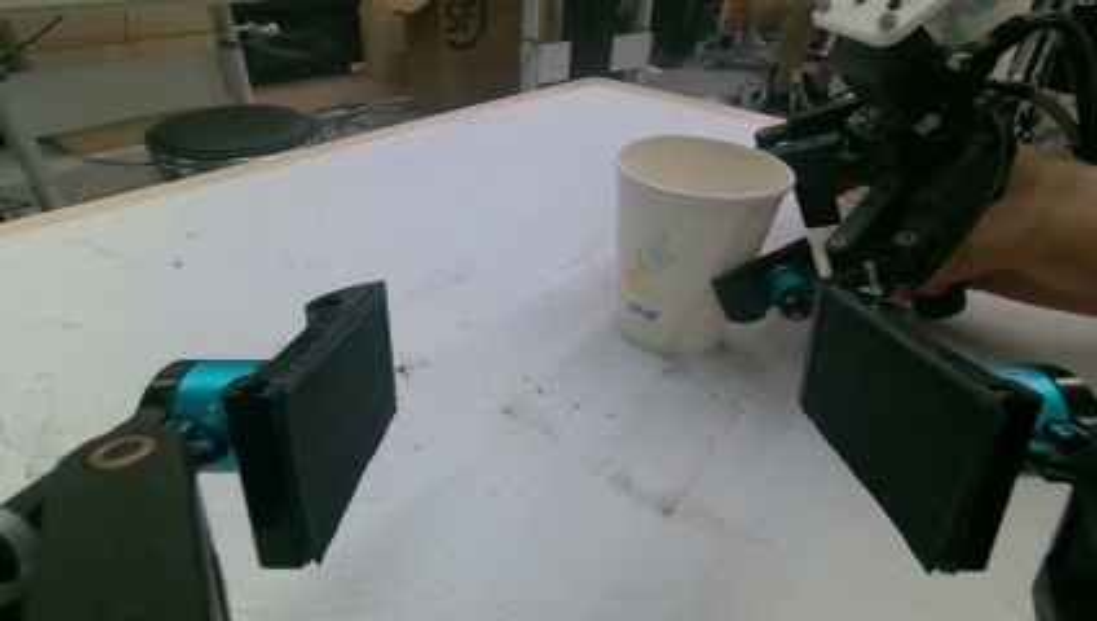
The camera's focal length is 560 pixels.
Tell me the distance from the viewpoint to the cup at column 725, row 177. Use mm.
254 mm
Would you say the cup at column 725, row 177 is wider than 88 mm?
no
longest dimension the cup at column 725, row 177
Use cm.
9.6 cm
